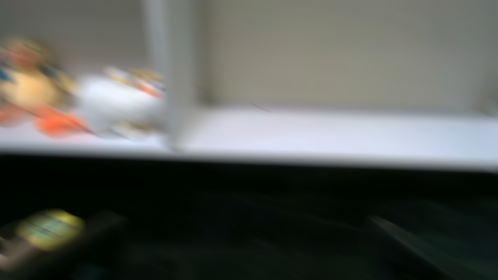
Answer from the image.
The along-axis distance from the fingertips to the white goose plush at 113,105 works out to 228mm.
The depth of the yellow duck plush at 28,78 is 376mm.
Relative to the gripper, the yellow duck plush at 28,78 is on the left.
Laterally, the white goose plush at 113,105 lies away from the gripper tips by 174mm to the left.
